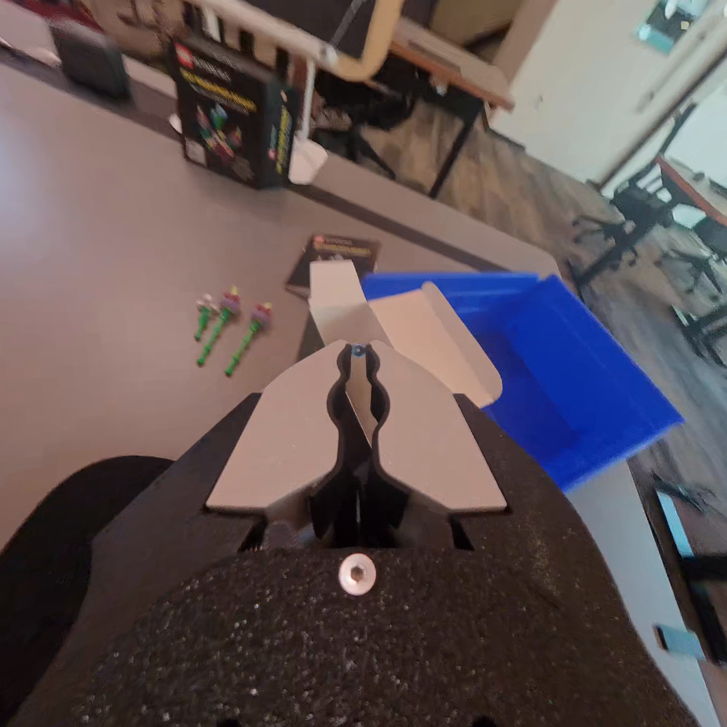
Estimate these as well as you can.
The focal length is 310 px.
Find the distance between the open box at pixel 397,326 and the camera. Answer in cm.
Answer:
21.1
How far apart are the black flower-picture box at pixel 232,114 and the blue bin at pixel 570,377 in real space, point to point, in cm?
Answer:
54.5
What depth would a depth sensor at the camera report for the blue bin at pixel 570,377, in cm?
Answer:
38.8
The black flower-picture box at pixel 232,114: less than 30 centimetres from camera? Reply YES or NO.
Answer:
NO.
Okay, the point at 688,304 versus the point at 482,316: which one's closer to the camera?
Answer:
point at 482,316
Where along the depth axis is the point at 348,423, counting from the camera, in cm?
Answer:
16.8
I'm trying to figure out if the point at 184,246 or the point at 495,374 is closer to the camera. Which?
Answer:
point at 495,374
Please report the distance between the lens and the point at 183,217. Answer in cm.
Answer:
37.8
